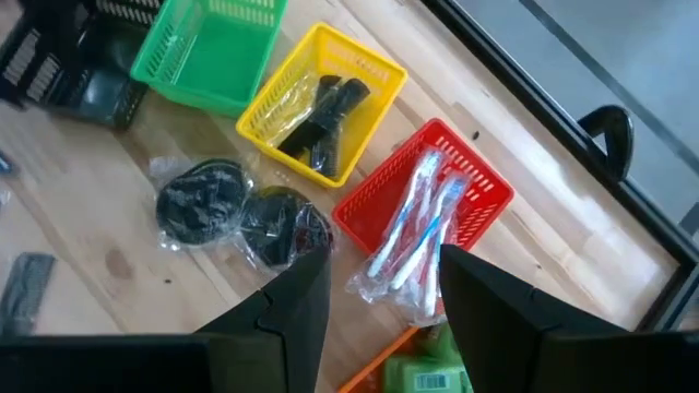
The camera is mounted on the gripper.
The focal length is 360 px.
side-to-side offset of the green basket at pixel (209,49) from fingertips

Left by 17.9 cm

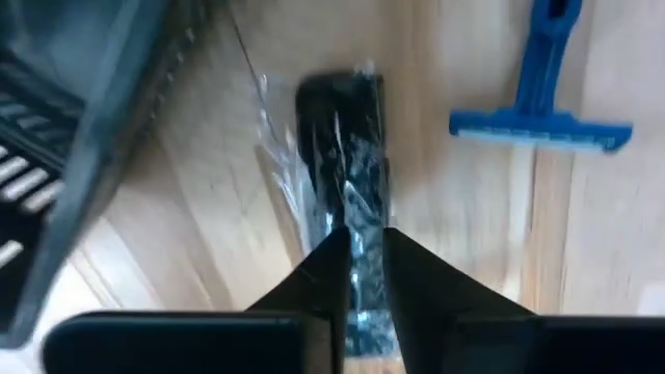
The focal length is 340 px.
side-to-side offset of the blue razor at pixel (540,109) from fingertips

Right by 4.4 cm

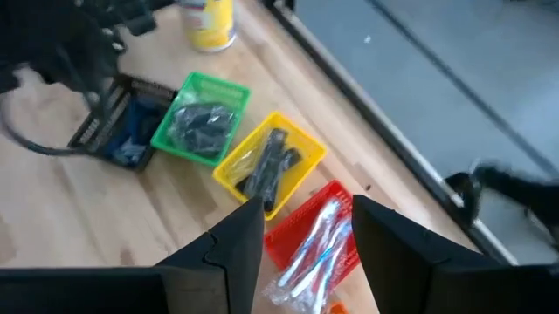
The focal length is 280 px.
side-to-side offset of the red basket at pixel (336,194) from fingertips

Right by 7.2 cm

